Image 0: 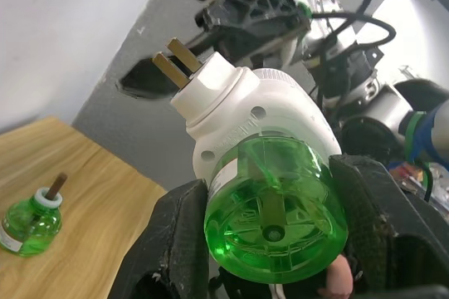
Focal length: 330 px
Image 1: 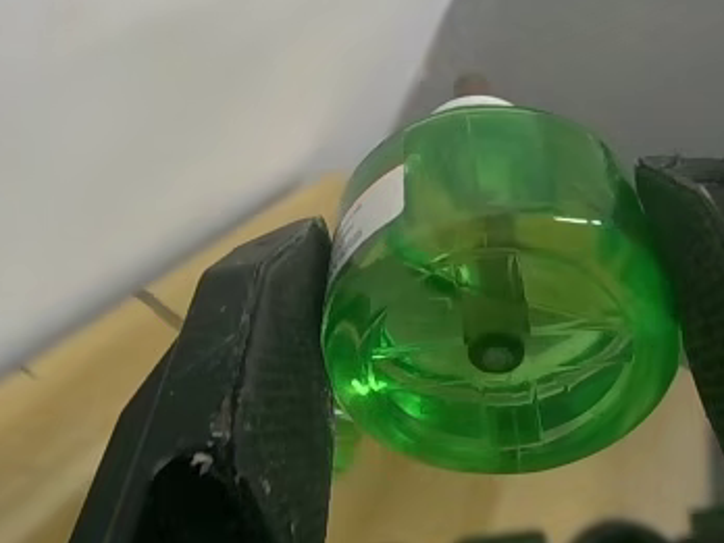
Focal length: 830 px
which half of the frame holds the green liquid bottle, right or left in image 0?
left

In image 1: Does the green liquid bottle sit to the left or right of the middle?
right

